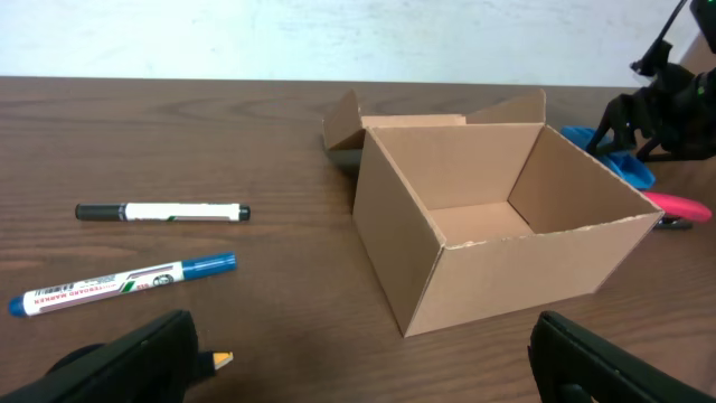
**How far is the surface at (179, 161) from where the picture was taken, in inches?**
about 15.4 inches

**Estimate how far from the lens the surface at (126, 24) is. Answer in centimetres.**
about 48.7 centimetres

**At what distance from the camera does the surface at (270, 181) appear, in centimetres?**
about 38.6 centimetres

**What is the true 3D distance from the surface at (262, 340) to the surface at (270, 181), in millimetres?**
about 182 millimetres

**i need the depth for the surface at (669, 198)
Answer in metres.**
about 0.403 metres

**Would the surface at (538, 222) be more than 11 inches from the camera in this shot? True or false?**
true

